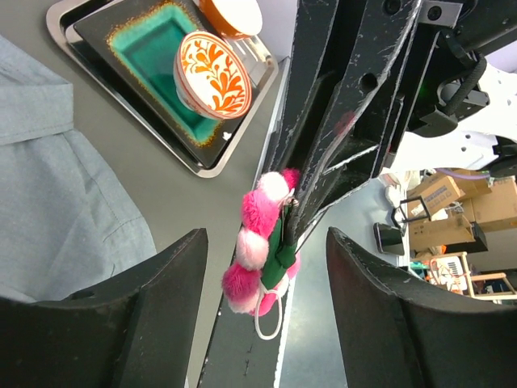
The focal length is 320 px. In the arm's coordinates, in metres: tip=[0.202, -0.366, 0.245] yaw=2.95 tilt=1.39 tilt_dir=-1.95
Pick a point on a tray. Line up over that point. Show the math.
Tray: at (206, 168)
Where the gripper would land: (264, 235)
Gap right in the picture ≈ 0.100 m, after correcting for the viewing angle (in raw pixels, the point is left of the landing spot)
Gap up in the picture ≈ 0.167 m
Picture right, in the arm's axes = (cos(yaw), sin(yaw)) = (cos(2.95), sin(2.95)) = (-0.982, 0.190)
Picture up, in the arm's axes = (-sin(yaw), cos(yaw)) = (-0.190, -0.982)
Move = gap right × picture right + gap up × picture up = 0.100 × (-0.982, 0.190) + 0.167 × (-0.190, -0.982) = (-0.130, -0.145) m
New position = tip + move = (0.202, -0.366) + (-0.130, -0.145) = (0.072, -0.511) m
Distance to move = √((-0.130)² + (-0.145)²) = 0.195 m
Lined up before moving (within 0.02 m)? 0.195 ≥ 0.02, so no
